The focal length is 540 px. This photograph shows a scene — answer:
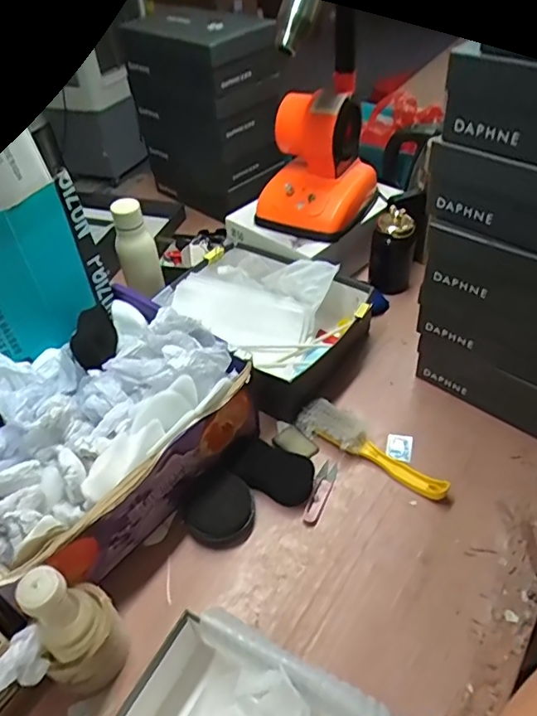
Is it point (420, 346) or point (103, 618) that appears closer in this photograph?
point (103, 618)

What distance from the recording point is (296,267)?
2.966ft

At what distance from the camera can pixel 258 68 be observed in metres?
1.03

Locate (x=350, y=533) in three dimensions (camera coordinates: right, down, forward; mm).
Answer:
(105, 226, 700)

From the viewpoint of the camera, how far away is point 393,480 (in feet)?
2.43

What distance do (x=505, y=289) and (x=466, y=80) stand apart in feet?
0.86

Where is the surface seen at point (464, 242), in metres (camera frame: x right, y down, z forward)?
(0.240, -0.141, 0.665)

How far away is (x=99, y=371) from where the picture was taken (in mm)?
698

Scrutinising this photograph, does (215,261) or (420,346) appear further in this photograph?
(215,261)

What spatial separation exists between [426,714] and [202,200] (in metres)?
1.03

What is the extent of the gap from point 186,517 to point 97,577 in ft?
0.42

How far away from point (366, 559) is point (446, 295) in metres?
0.35

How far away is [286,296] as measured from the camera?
0.92 metres

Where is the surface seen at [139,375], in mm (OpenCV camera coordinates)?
(-163, 23, 687)

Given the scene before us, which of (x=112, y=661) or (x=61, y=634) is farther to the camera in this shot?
(x=112, y=661)

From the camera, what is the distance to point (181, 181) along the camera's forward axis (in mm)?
1242

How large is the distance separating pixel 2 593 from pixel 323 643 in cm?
34.6

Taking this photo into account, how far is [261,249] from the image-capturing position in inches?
38.94

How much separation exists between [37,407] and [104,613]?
0.25m

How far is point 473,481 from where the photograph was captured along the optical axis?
738 millimetres

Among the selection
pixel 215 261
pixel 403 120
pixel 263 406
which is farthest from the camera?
pixel 403 120

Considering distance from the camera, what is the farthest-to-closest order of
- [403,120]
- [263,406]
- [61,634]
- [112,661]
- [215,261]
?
[403,120]
[215,261]
[263,406]
[112,661]
[61,634]

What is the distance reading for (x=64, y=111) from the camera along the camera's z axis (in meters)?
2.50
